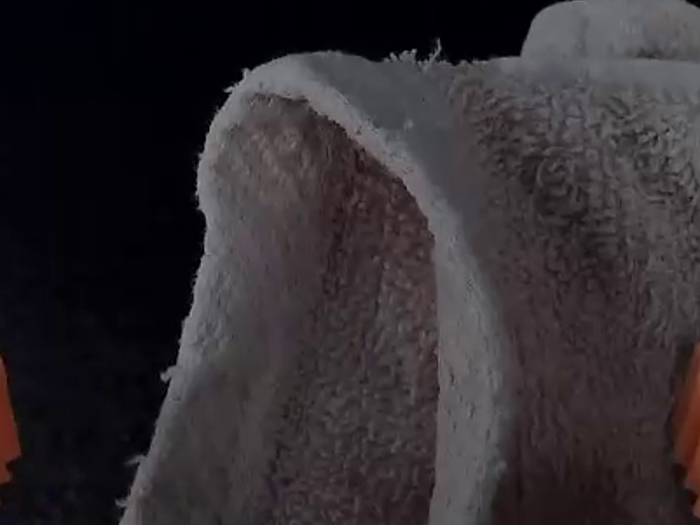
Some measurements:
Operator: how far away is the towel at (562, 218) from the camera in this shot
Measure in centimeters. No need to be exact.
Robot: Depth: 14 cm.
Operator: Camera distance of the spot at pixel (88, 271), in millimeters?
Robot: About 236 mm from the camera.
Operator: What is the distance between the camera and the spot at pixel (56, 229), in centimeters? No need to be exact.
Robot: Close to 25 cm.
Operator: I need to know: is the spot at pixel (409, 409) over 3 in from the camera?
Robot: Yes
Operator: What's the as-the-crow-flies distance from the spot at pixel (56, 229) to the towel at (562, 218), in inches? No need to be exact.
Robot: 6 in or so.
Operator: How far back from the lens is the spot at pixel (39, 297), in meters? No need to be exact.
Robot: About 0.25 m.
